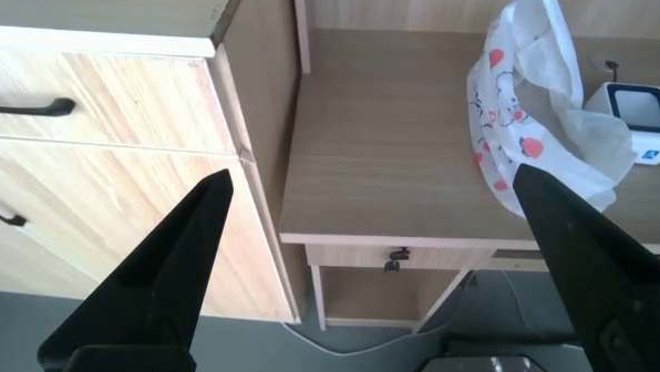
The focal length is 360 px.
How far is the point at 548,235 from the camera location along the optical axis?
10.9 cm

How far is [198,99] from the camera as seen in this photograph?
0.358 m

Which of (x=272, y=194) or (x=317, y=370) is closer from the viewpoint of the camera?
(x=272, y=194)

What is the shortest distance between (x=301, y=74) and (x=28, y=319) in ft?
3.757

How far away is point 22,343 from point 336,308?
3.031ft

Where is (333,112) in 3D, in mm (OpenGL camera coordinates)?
(8, 123, -622)

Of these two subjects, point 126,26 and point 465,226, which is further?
point 465,226

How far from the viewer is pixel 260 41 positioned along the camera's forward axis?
43.6cm

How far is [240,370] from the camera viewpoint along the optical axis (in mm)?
1033

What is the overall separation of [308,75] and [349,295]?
0.630 m

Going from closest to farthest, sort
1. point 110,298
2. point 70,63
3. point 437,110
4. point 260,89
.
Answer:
point 110,298 → point 70,63 → point 260,89 → point 437,110

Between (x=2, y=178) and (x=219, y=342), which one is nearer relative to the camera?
(x=2, y=178)

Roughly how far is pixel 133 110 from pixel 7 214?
409 mm

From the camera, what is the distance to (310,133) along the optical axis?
595 millimetres

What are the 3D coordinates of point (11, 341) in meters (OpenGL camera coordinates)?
(-0.930, -0.454, -1.082)

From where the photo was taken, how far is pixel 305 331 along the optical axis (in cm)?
108.9

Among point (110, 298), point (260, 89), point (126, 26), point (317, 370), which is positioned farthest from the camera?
point (317, 370)

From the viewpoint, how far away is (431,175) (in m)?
0.546

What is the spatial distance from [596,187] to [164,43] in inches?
18.96

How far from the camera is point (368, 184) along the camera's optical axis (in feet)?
1.763

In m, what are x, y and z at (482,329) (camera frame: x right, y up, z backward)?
(0.462, -0.435, -1.088)

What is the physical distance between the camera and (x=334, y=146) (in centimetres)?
57.9

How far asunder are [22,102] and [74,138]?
0.059 meters
